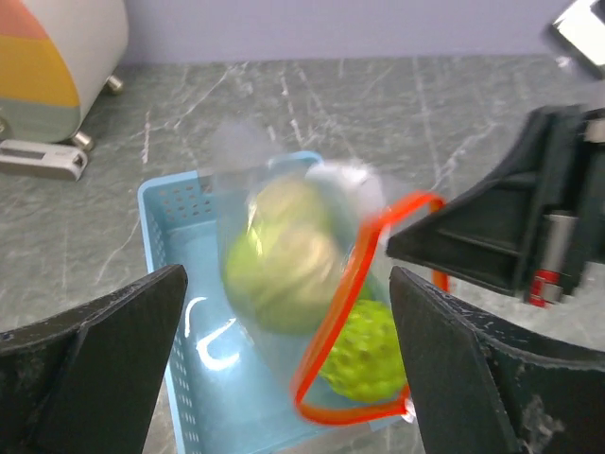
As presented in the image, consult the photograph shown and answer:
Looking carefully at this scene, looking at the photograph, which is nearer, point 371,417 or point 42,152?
point 371,417

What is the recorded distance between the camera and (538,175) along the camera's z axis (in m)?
0.186

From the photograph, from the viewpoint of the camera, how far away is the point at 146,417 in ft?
0.362

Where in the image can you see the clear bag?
[350,184]

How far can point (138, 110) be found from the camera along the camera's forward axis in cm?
56.2

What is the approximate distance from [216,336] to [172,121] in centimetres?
33.7

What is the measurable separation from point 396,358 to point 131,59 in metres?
0.622

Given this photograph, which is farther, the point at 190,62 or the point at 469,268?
the point at 190,62

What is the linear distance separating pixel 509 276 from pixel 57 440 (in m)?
0.212

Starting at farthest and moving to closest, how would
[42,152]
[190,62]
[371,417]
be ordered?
[190,62]
[42,152]
[371,417]

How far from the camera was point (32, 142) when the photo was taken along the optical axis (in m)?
0.475

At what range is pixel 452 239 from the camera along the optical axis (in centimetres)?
22.2

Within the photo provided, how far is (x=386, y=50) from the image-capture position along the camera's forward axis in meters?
0.698

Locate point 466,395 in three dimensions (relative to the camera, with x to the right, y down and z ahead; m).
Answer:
(0.037, 0.038, 0.083)

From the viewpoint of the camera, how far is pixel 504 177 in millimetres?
194

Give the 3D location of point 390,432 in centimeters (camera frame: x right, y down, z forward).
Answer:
(8.9, 20.2, 36.5)

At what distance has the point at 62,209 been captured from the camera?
0.458 meters

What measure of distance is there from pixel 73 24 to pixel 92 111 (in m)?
0.178
